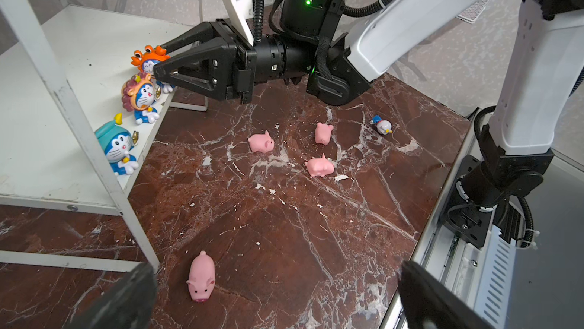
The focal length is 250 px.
Prompt: If the pig at (x=260, y=140) were slid to the toy at (x=201, y=280), which way would it move in the image, down or up?
Response: down

Prompt: Assuming the camera doesn't move, which way should the toy at (x=201, y=280) be pushed sideways so it sits in the horizontal centre of the image?
Response: right

Prompt: Does the toy at (x=201, y=280) have a width above 50 mm?
Response: nope

Prompt: which direction in depth does the pig at (x=260, y=140) travel to get to the toy at (x=201, y=280): farther from the camera or closer to it?
Response: closer

